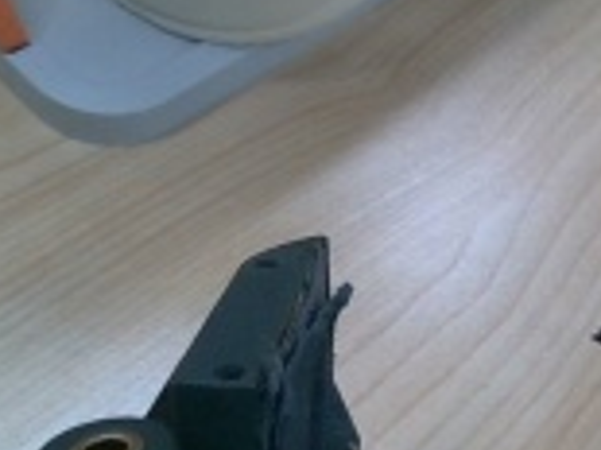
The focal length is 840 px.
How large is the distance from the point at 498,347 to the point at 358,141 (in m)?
0.067

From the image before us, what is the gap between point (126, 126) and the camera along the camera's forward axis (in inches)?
8.32

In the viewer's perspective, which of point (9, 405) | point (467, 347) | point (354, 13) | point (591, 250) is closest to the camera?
point (9, 405)

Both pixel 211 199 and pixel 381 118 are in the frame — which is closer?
pixel 211 199

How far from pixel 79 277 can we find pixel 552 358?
0.372 feet

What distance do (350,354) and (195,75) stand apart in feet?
0.260

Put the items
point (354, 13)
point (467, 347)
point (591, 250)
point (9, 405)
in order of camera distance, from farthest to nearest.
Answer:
point (354, 13) → point (591, 250) → point (467, 347) → point (9, 405)

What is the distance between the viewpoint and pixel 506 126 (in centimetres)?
24.0

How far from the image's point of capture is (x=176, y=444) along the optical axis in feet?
0.243

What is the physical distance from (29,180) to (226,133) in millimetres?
48

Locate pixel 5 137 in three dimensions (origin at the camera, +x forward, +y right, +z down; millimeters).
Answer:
(213, -68, -20)

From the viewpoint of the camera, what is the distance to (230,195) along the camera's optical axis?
21.4 cm

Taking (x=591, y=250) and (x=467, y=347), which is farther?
(x=591, y=250)

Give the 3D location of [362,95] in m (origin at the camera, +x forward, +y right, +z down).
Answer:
(0.237, 0.018, -0.036)

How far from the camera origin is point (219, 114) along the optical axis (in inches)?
8.91

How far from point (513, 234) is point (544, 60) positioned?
0.066 m

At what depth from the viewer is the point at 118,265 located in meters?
0.200

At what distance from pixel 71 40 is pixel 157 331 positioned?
76 millimetres

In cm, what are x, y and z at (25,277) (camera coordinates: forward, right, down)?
(19.6, -5.9, 1.2)

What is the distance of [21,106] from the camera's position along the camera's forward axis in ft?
0.717

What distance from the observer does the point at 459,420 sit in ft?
0.626

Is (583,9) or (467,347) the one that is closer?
(467,347)

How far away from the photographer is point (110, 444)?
0.246 ft
